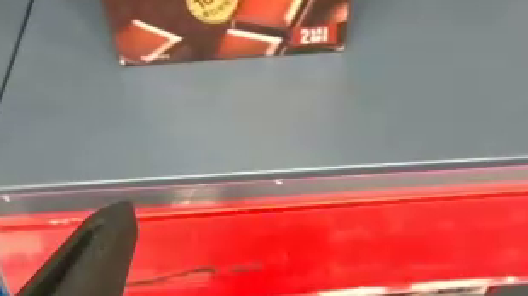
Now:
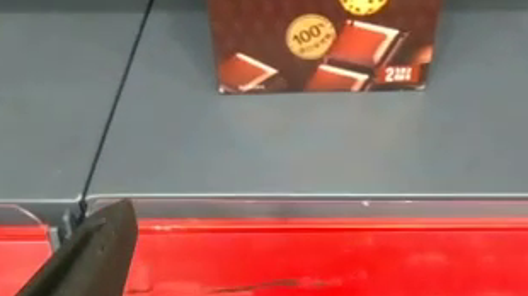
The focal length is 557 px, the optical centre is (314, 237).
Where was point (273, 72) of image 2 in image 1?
[176, 39]
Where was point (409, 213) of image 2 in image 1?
[329, 187]
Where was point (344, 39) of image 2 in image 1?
[251, 0]
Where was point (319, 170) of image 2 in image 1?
[231, 146]
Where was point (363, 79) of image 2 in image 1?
[277, 42]
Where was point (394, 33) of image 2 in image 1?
out of view
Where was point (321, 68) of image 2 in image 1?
[229, 33]
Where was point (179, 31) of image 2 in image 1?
out of view
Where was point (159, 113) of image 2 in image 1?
[53, 90]
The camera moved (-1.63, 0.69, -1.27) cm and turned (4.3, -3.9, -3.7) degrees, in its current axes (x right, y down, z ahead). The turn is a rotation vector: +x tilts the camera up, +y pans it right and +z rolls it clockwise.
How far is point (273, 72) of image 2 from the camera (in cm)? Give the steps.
Same point in image 1: (176, 39)
Lens distortion: small
With the camera's turn undone = (176, 39) rotated by (-4.3, 3.9, 3.7) degrees = (230, 80)
Shift in x = 230 − 273 = -43 px
Pixels from centre = 230 − 314 = -84 px
Depth = (focal length × move right − pixels from centre × move ahead) / shift = (557 × (-1.63) − (-84) × (-1.27)) / (-43) = (-907.91 − 106.68) / (-43) = -1014.59 / (-43) = 23.6 cm
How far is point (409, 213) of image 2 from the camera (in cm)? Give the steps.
Same point in image 1: (329, 187)
Lens distortion: small
With the camera's turn undone = (329, 187) rotated by (-4.3, 3.9, 3.7) degrees = (369, 231)
Shift in x = 369 − 409 = -40 px
Pixels from centre = 369 − 314 = 55 px
Depth = (focal length × move right − pixels from centre × move ahead) / shift = (557 × (-1.63) − 55 × (-1.27)) / (-40) = (-907.91 − (-69.85)) / (-40) = -838.06 / (-40) = 21.0 cm
